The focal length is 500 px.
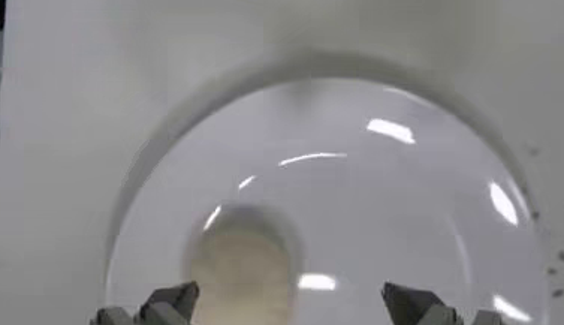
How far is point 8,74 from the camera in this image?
346 mm

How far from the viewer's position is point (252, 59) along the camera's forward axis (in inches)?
14.41

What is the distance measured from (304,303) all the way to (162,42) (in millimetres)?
216

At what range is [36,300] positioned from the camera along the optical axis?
1.122ft

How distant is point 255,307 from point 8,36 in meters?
0.261

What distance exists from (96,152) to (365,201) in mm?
198

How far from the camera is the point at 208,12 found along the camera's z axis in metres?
0.364

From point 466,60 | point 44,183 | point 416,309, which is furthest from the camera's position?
point 466,60

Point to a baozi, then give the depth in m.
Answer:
[243, 267], 0.355 m

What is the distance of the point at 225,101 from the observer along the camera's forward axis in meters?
0.363

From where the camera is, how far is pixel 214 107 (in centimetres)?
36.1

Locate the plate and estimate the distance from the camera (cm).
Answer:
(385, 201), 36.9 cm

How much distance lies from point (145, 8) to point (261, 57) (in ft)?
0.295

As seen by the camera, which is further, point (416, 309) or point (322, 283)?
point (322, 283)

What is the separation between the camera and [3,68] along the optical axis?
34.7cm

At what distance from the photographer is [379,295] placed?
1.208ft

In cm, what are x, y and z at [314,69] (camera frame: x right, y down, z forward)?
(2.4, -6.8, 37.1)

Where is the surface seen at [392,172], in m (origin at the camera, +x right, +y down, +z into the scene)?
(0.081, 0.008, 0.369)
